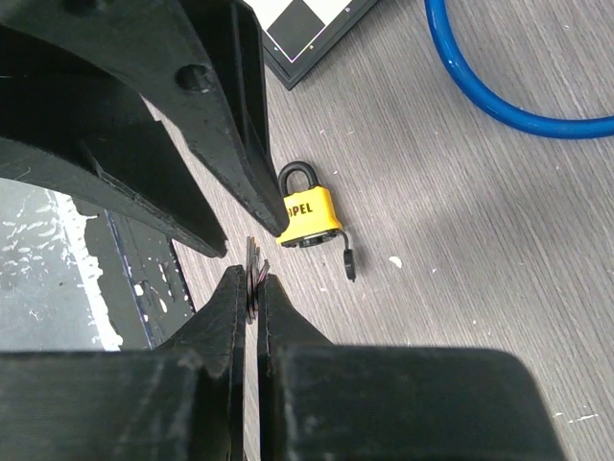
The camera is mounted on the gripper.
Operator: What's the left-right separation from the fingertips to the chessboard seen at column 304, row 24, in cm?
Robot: 3.3 centimeters right or so.
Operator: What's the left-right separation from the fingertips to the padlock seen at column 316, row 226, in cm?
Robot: 4.2 centimeters right or so.
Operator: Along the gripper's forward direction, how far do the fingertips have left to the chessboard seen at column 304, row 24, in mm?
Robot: Approx. 237 millimeters.
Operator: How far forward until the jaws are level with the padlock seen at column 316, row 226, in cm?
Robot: Looks like 11.9 centimeters.
